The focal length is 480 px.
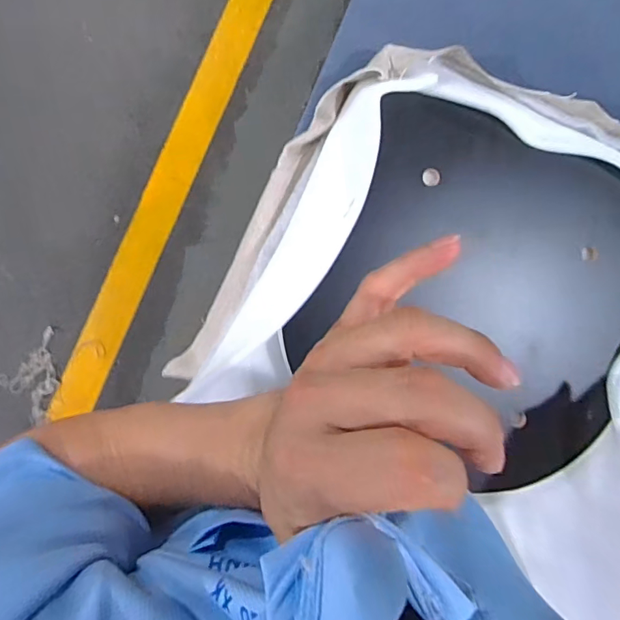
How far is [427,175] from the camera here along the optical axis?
0.553 metres

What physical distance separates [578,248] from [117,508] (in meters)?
0.570

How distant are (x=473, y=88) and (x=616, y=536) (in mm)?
545

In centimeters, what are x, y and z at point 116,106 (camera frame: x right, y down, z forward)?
(-55.5, -58.9, 130.5)

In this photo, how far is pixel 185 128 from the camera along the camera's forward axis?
1.326 metres

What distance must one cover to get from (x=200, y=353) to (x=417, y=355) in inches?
19.39

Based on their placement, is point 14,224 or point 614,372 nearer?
point 614,372

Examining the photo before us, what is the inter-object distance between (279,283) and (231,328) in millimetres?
77

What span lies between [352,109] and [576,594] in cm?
60.7

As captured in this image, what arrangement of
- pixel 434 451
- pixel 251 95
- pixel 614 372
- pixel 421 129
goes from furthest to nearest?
pixel 251 95
pixel 614 372
pixel 421 129
pixel 434 451

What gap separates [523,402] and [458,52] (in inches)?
16.77

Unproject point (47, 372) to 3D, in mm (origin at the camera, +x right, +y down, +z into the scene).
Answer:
(-741, 164, 1389)

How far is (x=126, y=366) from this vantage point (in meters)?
1.398

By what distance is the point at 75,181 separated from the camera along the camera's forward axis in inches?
53.00

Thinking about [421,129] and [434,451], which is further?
[421,129]

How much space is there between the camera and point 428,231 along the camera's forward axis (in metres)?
0.576

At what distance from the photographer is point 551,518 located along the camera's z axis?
2.020 feet

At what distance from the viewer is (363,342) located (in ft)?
0.661

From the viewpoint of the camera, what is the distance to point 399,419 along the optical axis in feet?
0.581

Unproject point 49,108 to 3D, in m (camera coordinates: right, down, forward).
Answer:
(-0.753, -0.587, 1.313)

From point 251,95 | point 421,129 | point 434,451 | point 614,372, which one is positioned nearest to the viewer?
point 434,451

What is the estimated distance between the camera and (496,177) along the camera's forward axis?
56.8 cm

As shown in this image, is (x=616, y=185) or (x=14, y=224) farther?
(x=14, y=224)
